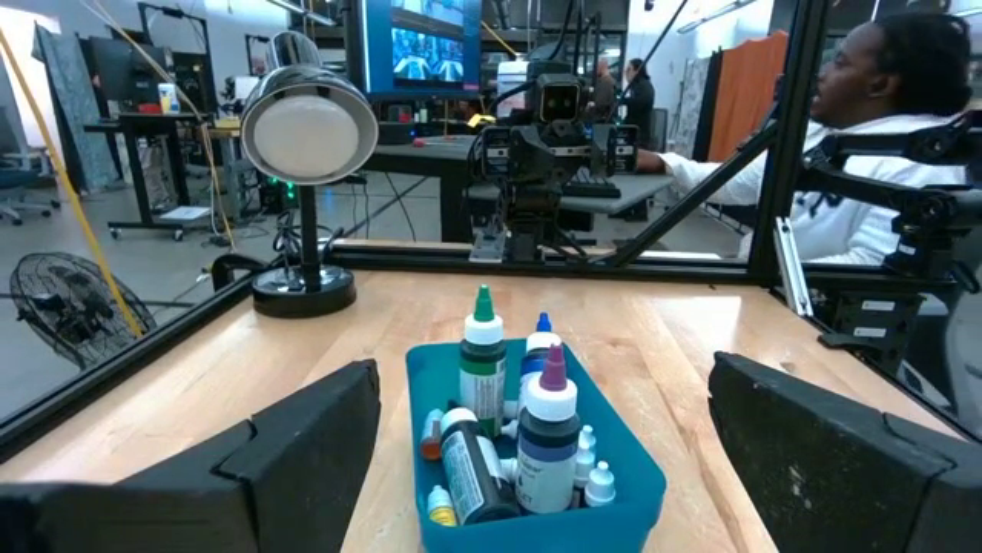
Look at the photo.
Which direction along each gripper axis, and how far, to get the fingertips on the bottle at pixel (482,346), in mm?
19 millimeters left / 98 millimeters down / 200 millimeters forward

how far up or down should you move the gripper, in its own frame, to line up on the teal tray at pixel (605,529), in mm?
151 millimeters down

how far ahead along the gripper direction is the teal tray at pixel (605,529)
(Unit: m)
About 0.099 meters

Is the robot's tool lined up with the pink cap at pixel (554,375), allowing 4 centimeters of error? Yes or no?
No

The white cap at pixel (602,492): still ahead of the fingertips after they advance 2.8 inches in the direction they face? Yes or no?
Yes

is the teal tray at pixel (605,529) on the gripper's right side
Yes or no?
Yes

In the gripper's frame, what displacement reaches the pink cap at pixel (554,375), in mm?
20 millimeters right / 77 millimeters down / 127 millimeters forward

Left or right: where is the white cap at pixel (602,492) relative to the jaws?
Right

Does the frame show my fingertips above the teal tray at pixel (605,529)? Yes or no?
Yes

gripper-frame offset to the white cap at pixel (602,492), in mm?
49 millimeters right / 149 millimeters down / 122 millimeters forward

